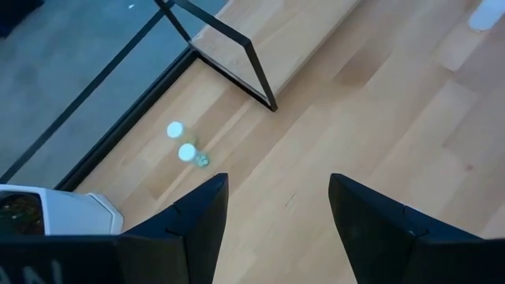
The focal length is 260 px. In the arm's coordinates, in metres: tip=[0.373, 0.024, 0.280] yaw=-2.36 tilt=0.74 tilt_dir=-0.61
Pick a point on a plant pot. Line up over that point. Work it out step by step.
Plant pot: at (77, 214)
Spot straight below the gripper: (295, 227)
Offset right in the picture: about -0.301 m
Offset up in the picture: about 0.017 m
Picture right, in the arm's axes = (cos(yaw), sin(yaw)) = (cos(-2.36), sin(-2.36)) = (-0.710, -0.704)
Picture up, in the arm's axes = (-sin(yaw), cos(yaw)) = (0.704, -0.710)
Move = offset right * picture right + offset up * picture up = -0.301 * (-0.710, -0.704) + 0.017 * (0.704, -0.710) = (0.226, 0.200) m
New position = tip + move = (0.373, 0.024) + (0.226, 0.200) = (0.599, 0.224) m
Distance to move = sqrt(0.226^2 + 0.200^2) = 0.302 m
Lined up before moving (within 0.02 m)? 0.302 >= 0.02, so no
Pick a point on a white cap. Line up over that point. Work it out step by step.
White cap: at (186, 150)
Spot straight below the gripper: (295, 227)
Offset right in the picture: about -0.152 m
Offset up in the picture: about 0.108 m
Picture right, in the arm's axes = (cos(yaw), sin(yaw)) = (cos(-2.36), sin(-2.36)) = (-0.710, -0.704)
Picture up, in the arm's axes = (-sin(yaw), cos(yaw)) = (0.704, -0.710)
Move = offset right * picture right + offset up * picture up = -0.152 * (-0.710, -0.704) + 0.108 * (0.704, -0.710) = (0.184, 0.030) m
New position = tip + move = (0.373, 0.024) + (0.184, 0.030) = (0.557, 0.054) m
Distance to move = sqrt(0.184^2 + 0.030^2) = 0.186 m
Lined up before moving (within 0.02 m)? 0.186 >= 0.02, so no
